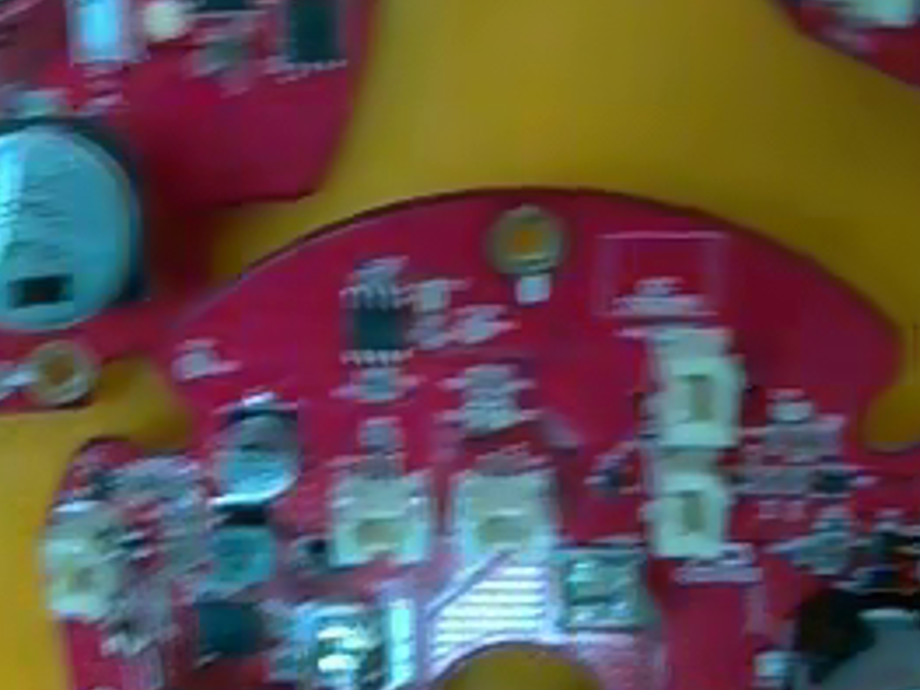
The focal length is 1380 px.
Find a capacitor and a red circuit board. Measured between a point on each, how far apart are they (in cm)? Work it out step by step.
Capacitor: pixel (40, 222), depth ≈ 11.0 cm
Red circuit board: pixel (390, 348), depth ≈ 12.2 cm
Offset across the image ≈ 3.0 cm
Depth offset = 12.2 - 11.0 = 1.2 cm
Total distance = √(offset across the image² + depth offset²) = √(3.0² + 1.2²) = 3.2 cm
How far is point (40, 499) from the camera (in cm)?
14.2
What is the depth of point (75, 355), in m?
0.130
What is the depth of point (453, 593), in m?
0.132
